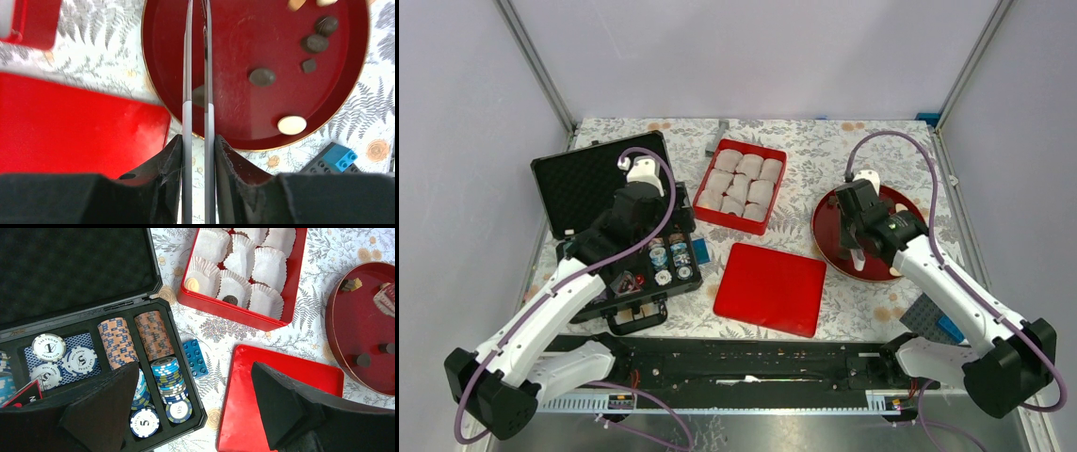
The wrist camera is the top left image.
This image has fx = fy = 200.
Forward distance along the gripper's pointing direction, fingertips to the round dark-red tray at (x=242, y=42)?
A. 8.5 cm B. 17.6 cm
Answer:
B.
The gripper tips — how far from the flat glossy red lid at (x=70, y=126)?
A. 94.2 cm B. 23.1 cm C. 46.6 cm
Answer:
B.
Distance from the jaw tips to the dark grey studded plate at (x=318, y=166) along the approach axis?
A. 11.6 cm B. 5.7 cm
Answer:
B.
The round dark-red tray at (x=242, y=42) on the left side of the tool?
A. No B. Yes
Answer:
A.
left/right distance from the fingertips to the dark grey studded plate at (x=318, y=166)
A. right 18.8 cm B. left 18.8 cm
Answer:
A.
